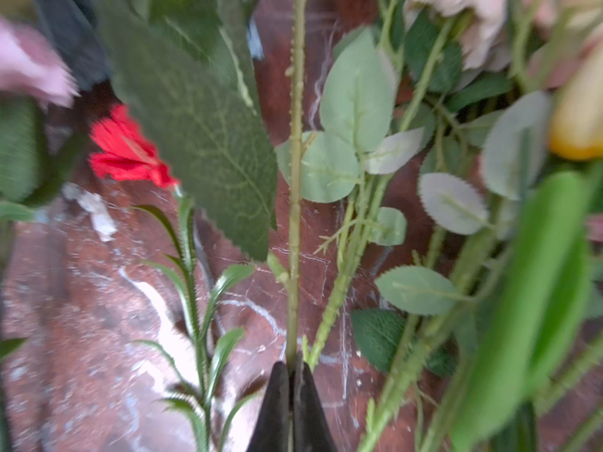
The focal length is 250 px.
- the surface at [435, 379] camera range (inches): 5.9
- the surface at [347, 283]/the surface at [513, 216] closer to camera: surface at [513, 216]
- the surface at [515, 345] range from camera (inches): 3.6
